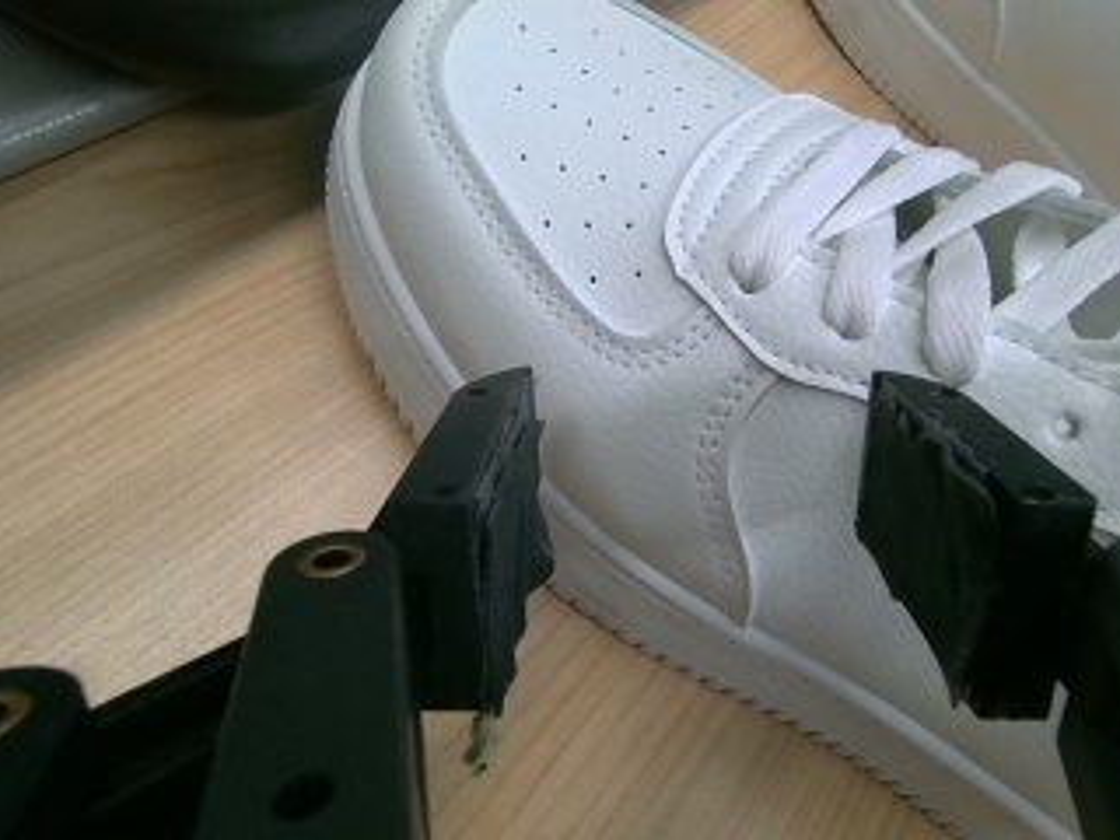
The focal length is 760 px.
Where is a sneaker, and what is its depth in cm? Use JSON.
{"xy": [635, 225], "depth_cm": 12.5}
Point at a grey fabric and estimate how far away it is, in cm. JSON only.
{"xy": [1, 99], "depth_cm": 15.4}
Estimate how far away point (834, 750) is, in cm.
15.7
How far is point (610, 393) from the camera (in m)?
0.123
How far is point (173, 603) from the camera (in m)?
0.134
